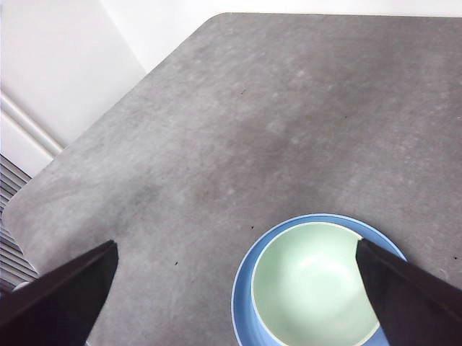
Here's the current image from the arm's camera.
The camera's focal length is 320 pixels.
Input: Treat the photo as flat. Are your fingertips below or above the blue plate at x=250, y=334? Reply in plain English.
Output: In the photo, the fingertips are above the blue plate at x=250, y=334.
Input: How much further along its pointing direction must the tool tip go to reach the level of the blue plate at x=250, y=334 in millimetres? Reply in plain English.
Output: That'd be 172 millimeters.
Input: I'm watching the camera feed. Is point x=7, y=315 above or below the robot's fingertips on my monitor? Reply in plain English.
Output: Point x=7, y=315 appears below the robot's fingertips in the shot.
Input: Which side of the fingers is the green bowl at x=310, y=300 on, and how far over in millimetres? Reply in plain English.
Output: From here, 85 millimeters right.
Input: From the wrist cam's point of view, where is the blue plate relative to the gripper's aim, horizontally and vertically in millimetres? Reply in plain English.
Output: Needs 15 millimeters right and 232 millimeters down to point at the blue plate.
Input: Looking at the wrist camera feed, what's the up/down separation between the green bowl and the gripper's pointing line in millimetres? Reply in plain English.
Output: 203 millimeters down in the wrist view.
